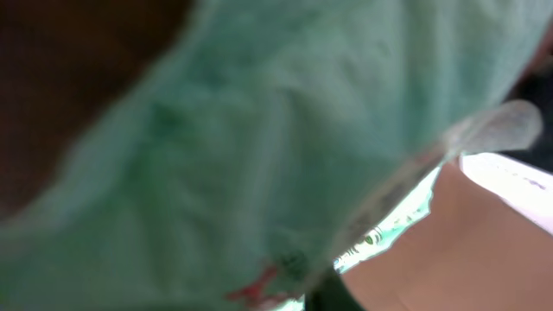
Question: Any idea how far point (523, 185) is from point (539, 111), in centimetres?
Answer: The actual distance between point (523, 185) and point (539, 111) is close to 4.3 centimetres.

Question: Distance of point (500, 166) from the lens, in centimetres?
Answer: From the lens, point (500, 166) is about 15.5 centimetres away.

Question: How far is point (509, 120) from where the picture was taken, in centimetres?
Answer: Point (509, 120) appears at a camera distance of 14.8 centimetres.

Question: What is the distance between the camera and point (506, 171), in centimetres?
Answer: Point (506, 171) lies at roughly 15.6 centimetres from the camera.

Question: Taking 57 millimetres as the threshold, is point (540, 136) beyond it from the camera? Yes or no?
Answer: Yes.

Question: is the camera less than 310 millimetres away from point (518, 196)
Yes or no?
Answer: Yes.

